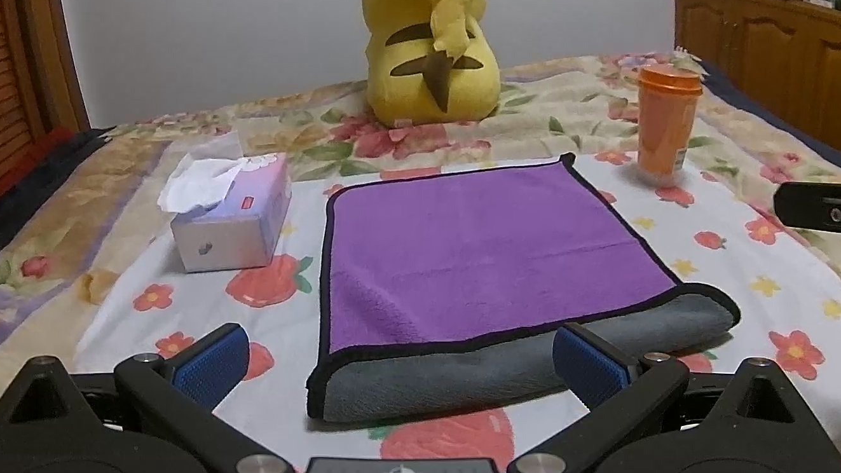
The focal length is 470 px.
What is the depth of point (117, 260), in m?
0.480
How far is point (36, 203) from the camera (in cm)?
57.1
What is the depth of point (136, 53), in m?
1.574
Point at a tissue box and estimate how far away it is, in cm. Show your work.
Location: (239, 233)
Edges: (225, 196), (269, 262)
Span in pixels = sqrt((269 - 225)^2 + (262 - 196)^2) = 79 px
Actual span ≈ 7.4 cm
Depth = focal length * actual span / span in pixels = 470 * 7.4 / 79 = 44.0 cm
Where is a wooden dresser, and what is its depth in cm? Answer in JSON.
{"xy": [775, 37], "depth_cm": 113.3}
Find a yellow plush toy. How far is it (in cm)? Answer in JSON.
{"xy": [433, 69], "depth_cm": 71.7}
